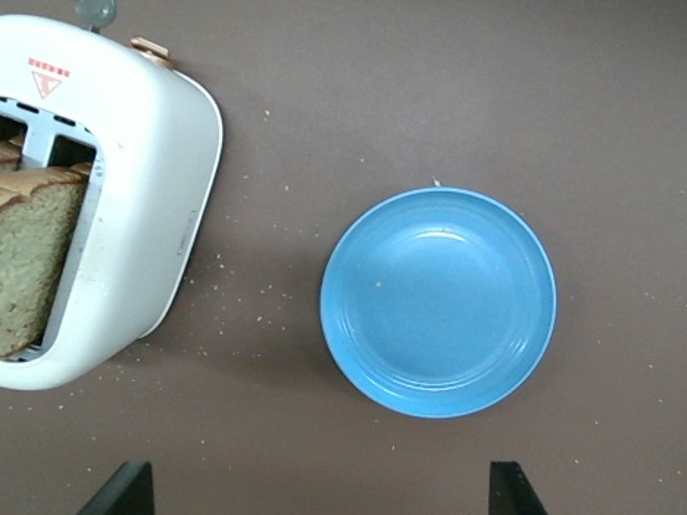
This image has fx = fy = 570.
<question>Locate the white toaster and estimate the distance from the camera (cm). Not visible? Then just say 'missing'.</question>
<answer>x=149, y=180, 34cm</answer>
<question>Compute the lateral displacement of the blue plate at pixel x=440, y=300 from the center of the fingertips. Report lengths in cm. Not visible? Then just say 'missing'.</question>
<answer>8cm to the right.</answer>
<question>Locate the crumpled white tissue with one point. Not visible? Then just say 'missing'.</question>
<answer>missing</answer>
